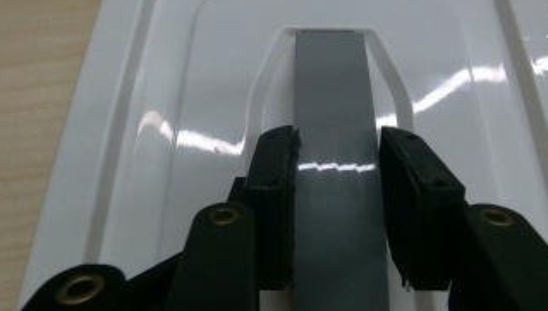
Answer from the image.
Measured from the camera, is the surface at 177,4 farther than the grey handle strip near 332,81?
Yes
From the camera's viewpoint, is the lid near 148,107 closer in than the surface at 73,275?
No
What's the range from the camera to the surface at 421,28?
0.17 meters
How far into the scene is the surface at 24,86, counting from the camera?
0.16 meters
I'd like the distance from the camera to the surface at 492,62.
0.17 meters
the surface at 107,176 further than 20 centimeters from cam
No
